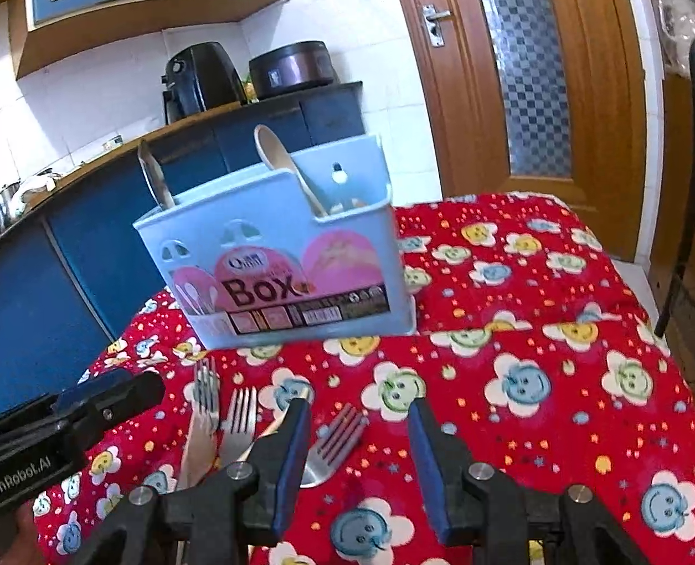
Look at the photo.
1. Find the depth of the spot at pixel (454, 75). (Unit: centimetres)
I'd say 106.1 cm.
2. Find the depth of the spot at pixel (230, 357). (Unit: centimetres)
I'd say 25.5 cm.
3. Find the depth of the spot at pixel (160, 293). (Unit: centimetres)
I'd say 45.3 cm.
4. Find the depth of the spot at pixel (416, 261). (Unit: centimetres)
I'd say 33.8 cm.
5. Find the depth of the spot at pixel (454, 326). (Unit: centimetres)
I'd say 24.2 cm.
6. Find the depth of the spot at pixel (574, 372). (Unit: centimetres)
I'd say 16.3 cm.
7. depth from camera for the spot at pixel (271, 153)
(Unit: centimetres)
About 22.5 cm from the camera.
